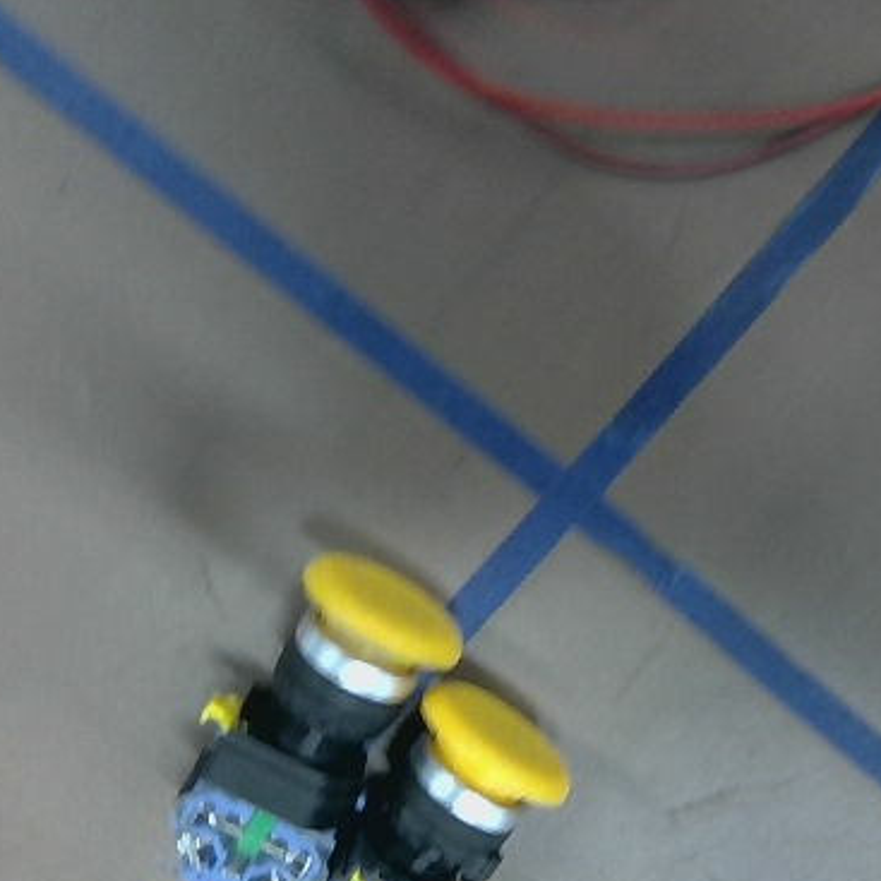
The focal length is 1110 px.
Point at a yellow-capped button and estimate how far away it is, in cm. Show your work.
Position in the image: (486, 742)
Edges: (424, 702), (566, 796)
Size in the image = √((566 − 424)² + (796 − 702)²) = 170 px
Real size ≈ 3.7 cm
Distance = focal length × real size ÷ size in the image = 1110 × 3.7 ÷ 170 = 24.2 cm
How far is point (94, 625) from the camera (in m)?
0.261
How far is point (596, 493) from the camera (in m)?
0.260
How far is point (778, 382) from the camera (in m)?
0.257
